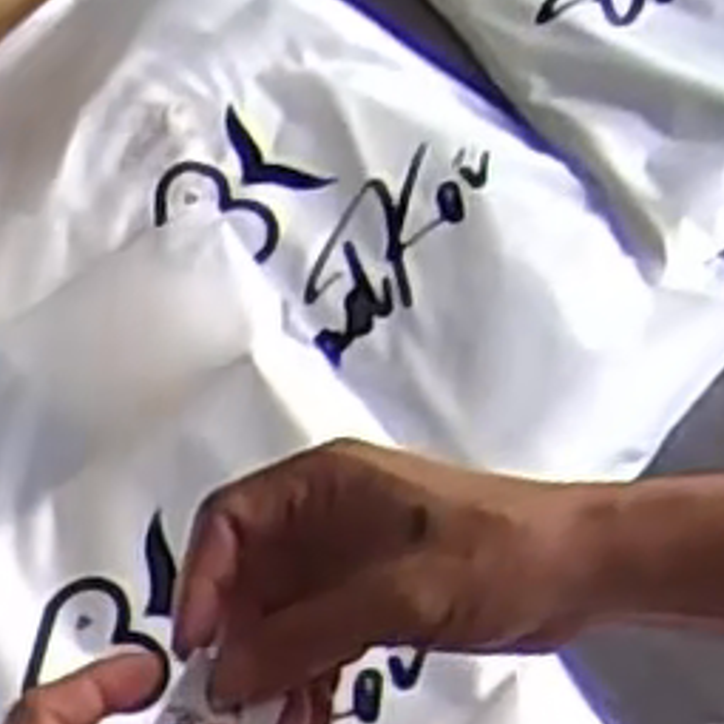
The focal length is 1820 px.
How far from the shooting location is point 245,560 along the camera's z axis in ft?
1.83

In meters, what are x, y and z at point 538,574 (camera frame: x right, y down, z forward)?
(0.053, 0.064, 0.547)

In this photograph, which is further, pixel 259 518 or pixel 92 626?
pixel 92 626

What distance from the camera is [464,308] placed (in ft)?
2.65

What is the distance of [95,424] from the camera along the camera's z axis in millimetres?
785

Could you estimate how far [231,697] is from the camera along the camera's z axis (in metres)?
0.55

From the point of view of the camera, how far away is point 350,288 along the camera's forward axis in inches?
32.22

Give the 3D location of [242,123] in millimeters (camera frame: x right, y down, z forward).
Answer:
(-56, -111, 856)

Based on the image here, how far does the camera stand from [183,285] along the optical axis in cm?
81.1

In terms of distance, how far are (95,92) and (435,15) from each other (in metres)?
0.17

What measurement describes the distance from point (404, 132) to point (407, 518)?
0.34m

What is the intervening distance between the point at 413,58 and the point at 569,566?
0.39m

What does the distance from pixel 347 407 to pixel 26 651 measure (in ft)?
0.55

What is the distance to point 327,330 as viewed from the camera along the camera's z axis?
0.81 meters

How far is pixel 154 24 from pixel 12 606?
29.9 centimetres

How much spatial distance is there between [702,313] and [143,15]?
0.30 metres

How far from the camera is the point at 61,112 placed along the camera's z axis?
0.84 m

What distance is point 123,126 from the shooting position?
2.752 feet

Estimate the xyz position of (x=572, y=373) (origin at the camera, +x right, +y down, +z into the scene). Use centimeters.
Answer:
(9.1, 0.5, 79.9)
